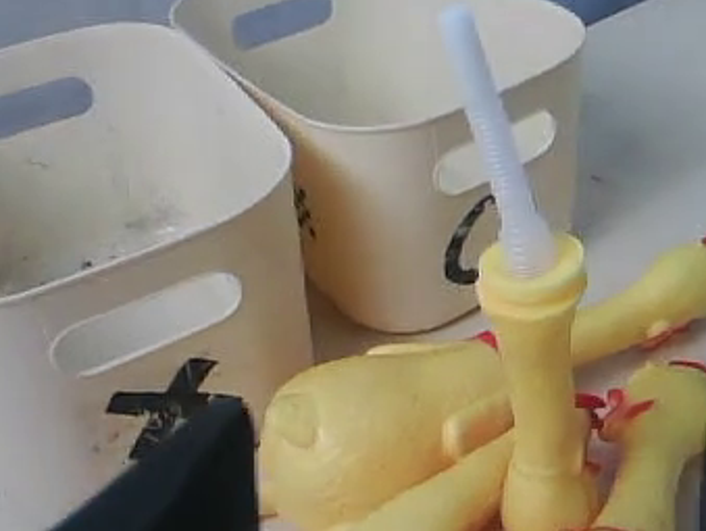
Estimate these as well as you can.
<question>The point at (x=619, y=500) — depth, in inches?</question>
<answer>16.2 in</answer>
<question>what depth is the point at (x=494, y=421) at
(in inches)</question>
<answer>18.2 in</answer>
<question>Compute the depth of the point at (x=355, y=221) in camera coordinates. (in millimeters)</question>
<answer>535 mm</answer>
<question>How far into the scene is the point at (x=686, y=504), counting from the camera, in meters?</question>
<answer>0.464 m</answer>
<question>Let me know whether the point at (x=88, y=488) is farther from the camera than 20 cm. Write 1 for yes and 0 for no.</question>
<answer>1</answer>
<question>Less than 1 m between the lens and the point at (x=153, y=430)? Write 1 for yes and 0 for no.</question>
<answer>1</answer>
